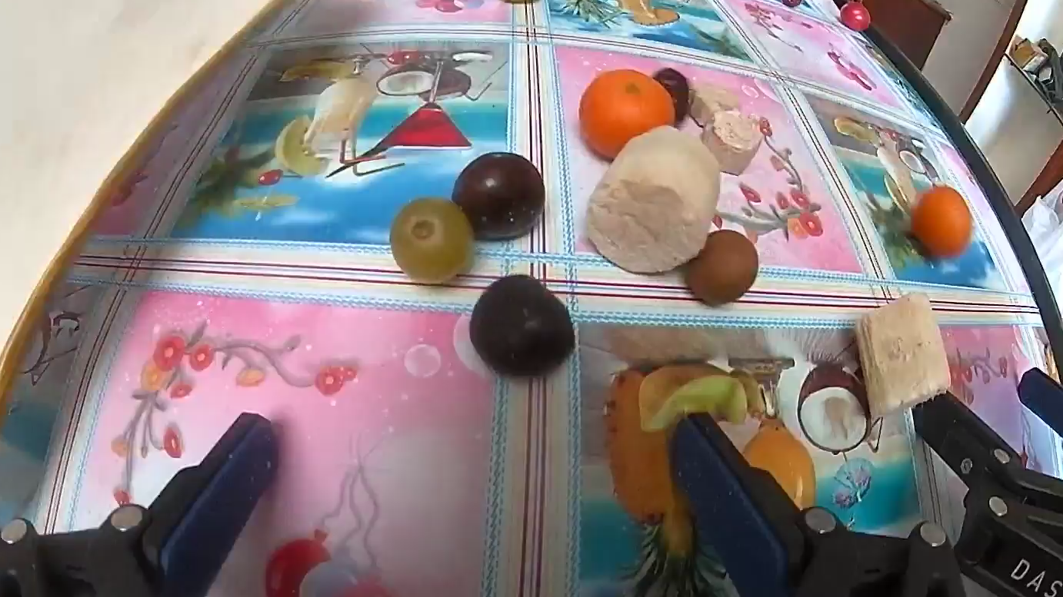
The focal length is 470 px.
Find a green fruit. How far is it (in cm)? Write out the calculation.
Location: (431, 231)
Edge pixels: (431, 197), (431, 283)
Span in the image = 283 - 197 = 86 px
Physical span ≈ 2.3 cm
Distance from the camera = focal length · physical span / span in the image = 470 · 2.3 / 86 = 12.6 cm
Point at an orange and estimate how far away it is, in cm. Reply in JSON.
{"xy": [623, 103], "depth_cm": 14.9}
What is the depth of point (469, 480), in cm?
10.6
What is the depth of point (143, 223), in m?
0.152
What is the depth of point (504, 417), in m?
0.115
